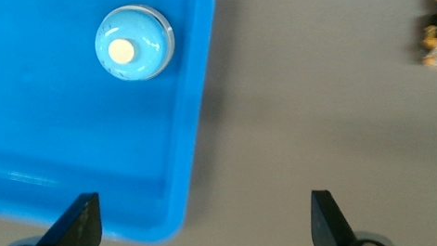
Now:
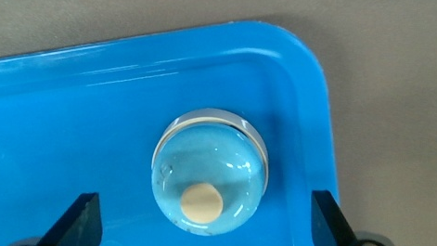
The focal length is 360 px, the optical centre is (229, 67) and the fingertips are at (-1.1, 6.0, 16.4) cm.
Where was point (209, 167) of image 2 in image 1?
[133, 34]
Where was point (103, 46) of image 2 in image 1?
out of view
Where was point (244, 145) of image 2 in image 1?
[160, 32]
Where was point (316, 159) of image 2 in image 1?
[194, 61]
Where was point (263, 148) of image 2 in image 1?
[172, 41]
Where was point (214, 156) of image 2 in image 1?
[139, 30]
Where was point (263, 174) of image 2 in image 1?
[165, 55]
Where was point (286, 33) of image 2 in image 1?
out of view
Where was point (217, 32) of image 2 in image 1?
out of view
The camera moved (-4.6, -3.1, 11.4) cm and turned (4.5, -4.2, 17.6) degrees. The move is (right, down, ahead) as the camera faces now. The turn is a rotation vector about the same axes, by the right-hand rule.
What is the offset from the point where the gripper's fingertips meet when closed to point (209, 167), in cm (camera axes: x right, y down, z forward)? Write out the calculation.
Same point in image 1: (133, 34)
Lens distortion: small
Corrected for the turn = (133, 34) rotated by (-4.5, 4.2, -17.6) degrees = (159, 88)
Shift in y = 88 − 167 = -79 px
Pixels from centre = 88 − 67 = 21 px
Depth = (focal length × move down − pixels from centre × move ahead) ÷ shift = (360 × (-3.1) − 21 × 11.4) ÷ (-79) = (-1116 − 239.4) ÷ (-79) = -1355.4 ÷ (-79) = 17.2 cm
Right of the camera = (x − centre x) × depth ÷ focal length = (209 − 229) × 17.2 ÷ 360 = -1.0 cm
Down from the camera = (y − centre y) × depth ÷ focal length = (167 − 67) × 17.2 ÷ 360 = 4.8 cm
Offset = (right, down, depth) − fingertips = (-1.0, 4.8, 17.2) − (-1.1, 6.0, 16.4) = (0.1, -1.2, 0.8) cm
If I closed now, would that point be between the fingertips? maybe
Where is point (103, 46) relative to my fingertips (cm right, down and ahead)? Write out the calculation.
Same point in image 1: out of view, so can't triangulate
Depth by eye ≈ 16.6 cm
Right of the camera = (x − centre x) × depth ÷ focal length = (103 − 229) × 16.6 ÷ 360 = -5.8 cm
Down from the camera = (y − centre y) × depth ÷ focal length = (46 − 67) × 16.6 ÷ 360 = -1.0 cm
Offset = (right, down, depth) − fingertips = (-5.8, -1.0, 16.6) − (-1.1, 6.0, 16.4) = (-4.7, -7.0, 0.2) cm
If I closed now, would that point be between the fingertips? no
